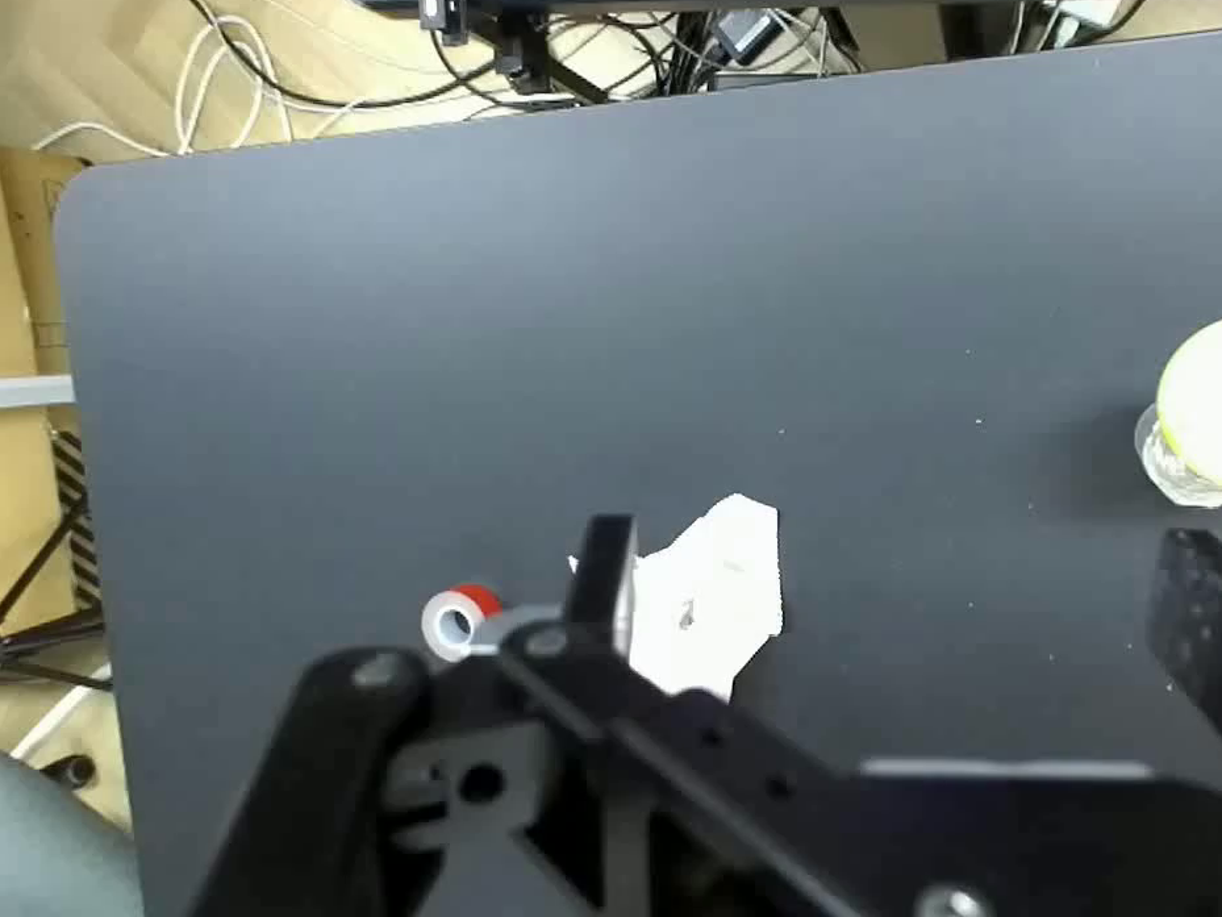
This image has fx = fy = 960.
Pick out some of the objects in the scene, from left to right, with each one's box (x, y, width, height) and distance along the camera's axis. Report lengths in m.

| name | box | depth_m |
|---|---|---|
| white cable | [172, 12, 123, 142] | 1.714 |
| red tape roll | [421, 583, 80, 80] | 0.682 |
| white crumpled tissue | [629, 493, 154, 208] | 0.622 |

